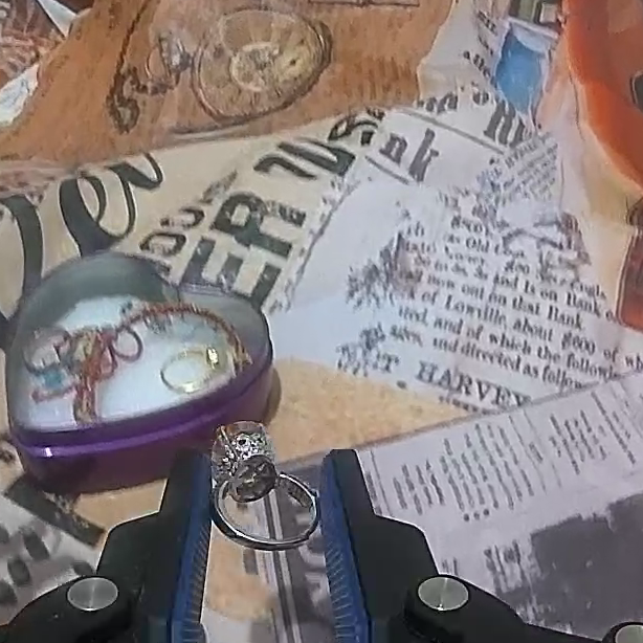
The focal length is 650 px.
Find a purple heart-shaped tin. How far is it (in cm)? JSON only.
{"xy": [170, 431], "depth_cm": 20.9}
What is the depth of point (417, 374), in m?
0.253
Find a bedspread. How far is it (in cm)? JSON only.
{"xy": [485, 247], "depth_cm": 29.7}
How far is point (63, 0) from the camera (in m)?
0.921
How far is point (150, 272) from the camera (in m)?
0.263
